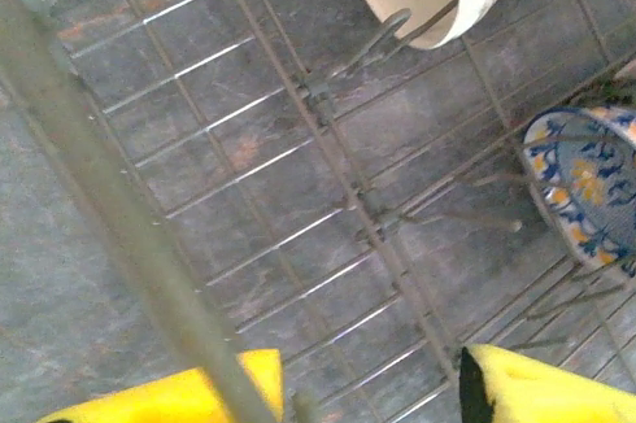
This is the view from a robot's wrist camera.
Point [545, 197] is 0.020 m above the countertop.
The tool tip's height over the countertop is 0.215 m.
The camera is 0.304 m above the countertop.
